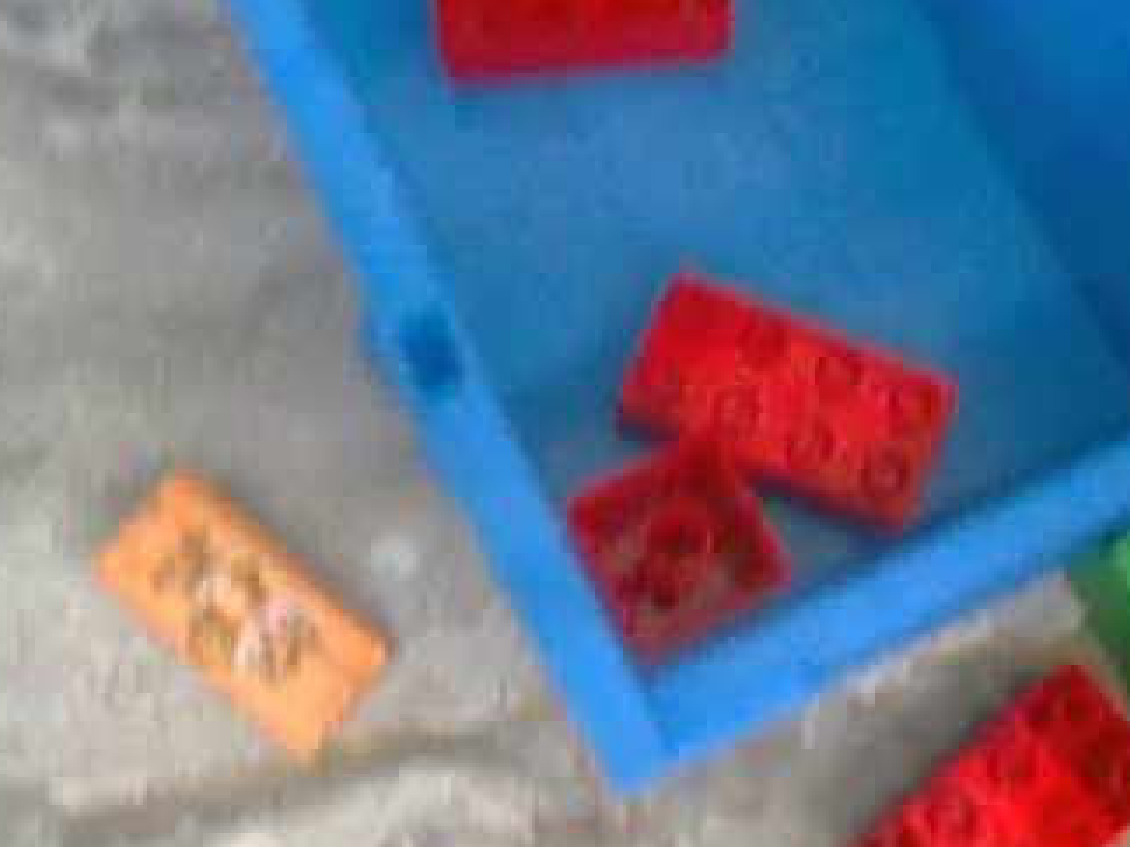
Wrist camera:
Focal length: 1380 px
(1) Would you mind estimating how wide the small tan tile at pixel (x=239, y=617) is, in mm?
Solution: That'd be about 30 millimetres.
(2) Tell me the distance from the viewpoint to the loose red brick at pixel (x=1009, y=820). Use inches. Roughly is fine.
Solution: About 10 inches.
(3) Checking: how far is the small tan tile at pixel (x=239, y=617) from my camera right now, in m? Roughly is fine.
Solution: About 0.28 metres from the camera.
